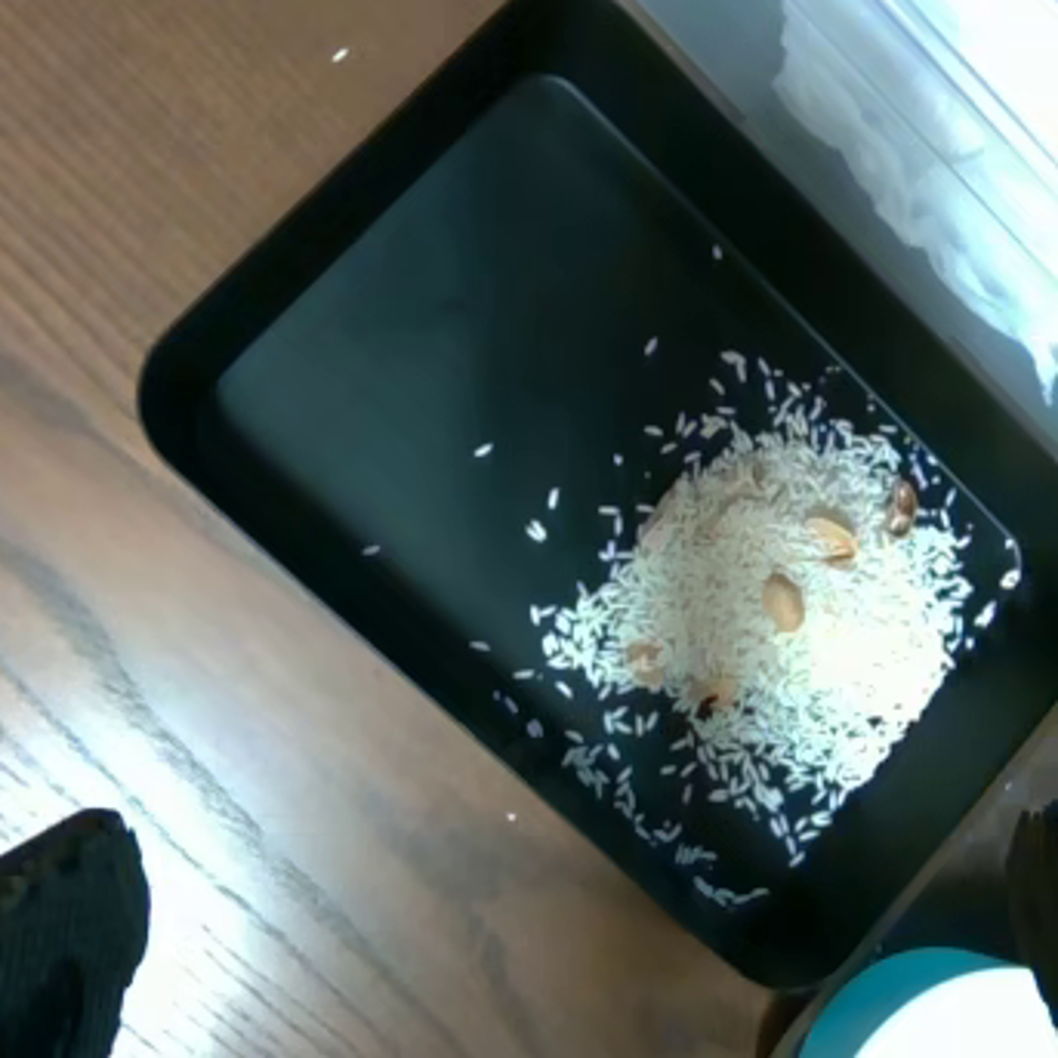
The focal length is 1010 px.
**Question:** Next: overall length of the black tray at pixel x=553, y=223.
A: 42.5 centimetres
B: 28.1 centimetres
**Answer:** B

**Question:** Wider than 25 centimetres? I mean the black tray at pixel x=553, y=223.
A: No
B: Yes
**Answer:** A

